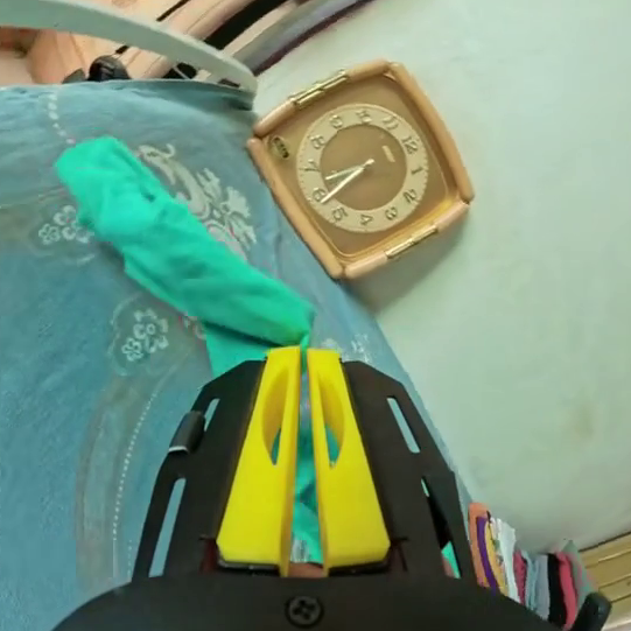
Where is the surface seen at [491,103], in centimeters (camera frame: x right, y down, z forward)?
(45.0, -56.1, 69.1)

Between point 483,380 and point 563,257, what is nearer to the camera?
point 563,257

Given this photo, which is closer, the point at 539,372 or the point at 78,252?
the point at 78,252

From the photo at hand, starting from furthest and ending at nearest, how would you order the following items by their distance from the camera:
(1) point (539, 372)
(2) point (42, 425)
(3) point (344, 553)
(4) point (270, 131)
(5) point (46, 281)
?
(1) point (539, 372) > (4) point (270, 131) > (5) point (46, 281) > (2) point (42, 425) > (3) point (344, 553)

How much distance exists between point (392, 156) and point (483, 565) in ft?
4.283

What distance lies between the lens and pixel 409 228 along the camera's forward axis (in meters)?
0.792

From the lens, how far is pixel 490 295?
0.899 meters

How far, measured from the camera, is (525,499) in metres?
1.221

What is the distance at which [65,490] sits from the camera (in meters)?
0.166

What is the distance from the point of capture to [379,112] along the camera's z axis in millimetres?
711

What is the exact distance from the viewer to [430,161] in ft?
2.466

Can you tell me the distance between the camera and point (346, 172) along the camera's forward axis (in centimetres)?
75.6

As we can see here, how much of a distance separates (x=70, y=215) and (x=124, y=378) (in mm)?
171

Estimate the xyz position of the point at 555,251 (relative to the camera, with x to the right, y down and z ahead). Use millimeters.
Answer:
(696, -208, 809)

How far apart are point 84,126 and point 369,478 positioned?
46.7cm

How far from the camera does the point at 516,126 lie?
2.302 feet

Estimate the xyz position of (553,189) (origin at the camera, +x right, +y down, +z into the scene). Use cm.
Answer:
(65.3, -36.9, 74.5)

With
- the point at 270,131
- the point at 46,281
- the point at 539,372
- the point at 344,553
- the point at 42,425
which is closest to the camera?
the point at 344,553

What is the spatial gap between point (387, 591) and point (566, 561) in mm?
2074

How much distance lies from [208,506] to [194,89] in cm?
73.9

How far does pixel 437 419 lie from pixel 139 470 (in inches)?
42.74

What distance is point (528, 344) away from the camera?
930mm

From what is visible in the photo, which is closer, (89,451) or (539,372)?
(89,451)
